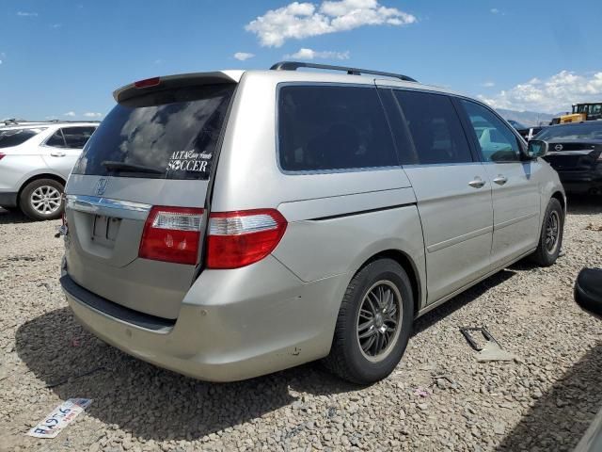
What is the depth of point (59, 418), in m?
2.67
